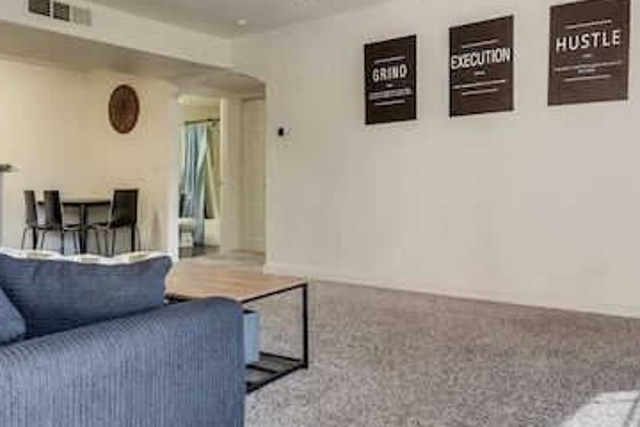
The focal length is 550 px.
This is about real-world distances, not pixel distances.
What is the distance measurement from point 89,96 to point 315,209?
419 cm

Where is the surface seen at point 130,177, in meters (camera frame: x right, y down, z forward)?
(-2.40, -0.48, 7.36)

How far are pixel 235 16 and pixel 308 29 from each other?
27.1 inches

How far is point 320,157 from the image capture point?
534 cm

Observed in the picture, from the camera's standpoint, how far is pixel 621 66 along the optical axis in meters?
3.50

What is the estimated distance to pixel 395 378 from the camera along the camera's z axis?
8.53 feet

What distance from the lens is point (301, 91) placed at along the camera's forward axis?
545 centimetres

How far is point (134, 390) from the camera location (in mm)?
1328

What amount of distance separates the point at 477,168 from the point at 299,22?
2.37m

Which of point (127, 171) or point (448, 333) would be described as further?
point (127, 171)

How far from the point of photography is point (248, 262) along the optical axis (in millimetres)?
6606

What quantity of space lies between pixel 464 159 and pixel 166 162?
396 cm

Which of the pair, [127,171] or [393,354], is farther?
[127,171]

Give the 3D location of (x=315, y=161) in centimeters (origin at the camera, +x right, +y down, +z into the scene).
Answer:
(-3, -52, 539)

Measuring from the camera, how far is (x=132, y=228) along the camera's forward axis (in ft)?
23.8

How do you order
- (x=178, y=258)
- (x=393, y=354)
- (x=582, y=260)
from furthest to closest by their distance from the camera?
(x=178, y=258)
(x=582, y=260)
(x=393, y=354)

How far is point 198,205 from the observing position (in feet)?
28.9

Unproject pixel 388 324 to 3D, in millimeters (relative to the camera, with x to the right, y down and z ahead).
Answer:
(457, 723, 3575)

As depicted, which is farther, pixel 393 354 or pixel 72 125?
pixel 72 125

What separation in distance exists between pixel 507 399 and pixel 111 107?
263 inches

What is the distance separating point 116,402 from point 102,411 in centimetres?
4

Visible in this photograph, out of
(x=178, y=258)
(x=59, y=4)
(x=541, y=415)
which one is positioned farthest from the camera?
(x=178, y=258)

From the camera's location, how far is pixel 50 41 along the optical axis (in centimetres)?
496
